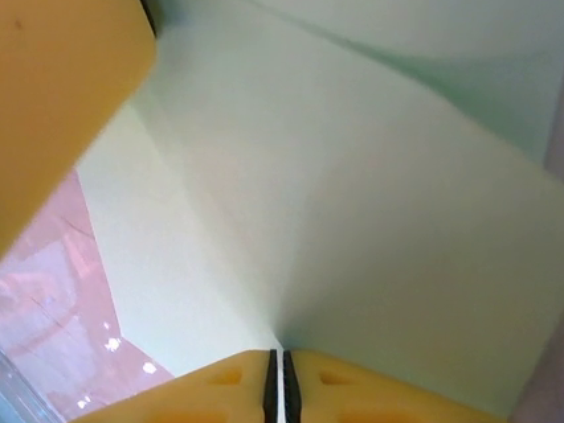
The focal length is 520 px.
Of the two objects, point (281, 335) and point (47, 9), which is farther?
point (281, 335)

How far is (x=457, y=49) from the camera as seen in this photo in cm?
5.0

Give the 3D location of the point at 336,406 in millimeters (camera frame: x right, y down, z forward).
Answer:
(7, 26, 70)

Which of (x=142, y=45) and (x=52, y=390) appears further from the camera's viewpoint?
(x=52, y=390)

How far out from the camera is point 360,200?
6.7 centimetres

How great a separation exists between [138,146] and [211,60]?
0.031m

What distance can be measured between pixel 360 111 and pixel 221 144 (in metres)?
0.027

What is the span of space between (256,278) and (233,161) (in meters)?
0.022

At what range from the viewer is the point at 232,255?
93 mm

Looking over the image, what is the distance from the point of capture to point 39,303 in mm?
195

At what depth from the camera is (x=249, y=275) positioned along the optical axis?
0.092 metres

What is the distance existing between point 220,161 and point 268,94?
0.69 inches

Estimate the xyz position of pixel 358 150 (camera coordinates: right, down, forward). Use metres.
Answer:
(0.009, -0.008, 0.063)

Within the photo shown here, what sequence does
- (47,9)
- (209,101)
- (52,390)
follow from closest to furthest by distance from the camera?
(47,9) < (209,101) < (52,390)

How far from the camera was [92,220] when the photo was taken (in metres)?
0.127

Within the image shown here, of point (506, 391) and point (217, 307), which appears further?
point (217, 307)

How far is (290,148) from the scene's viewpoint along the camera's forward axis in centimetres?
7.1

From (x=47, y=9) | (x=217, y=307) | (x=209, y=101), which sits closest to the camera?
(x=47, y=9)

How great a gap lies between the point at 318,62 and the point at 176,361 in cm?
9.5

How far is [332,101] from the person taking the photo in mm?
62

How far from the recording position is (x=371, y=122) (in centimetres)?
6.0

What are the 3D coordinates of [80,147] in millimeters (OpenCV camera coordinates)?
(-23, -7, 59)

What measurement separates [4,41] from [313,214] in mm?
44
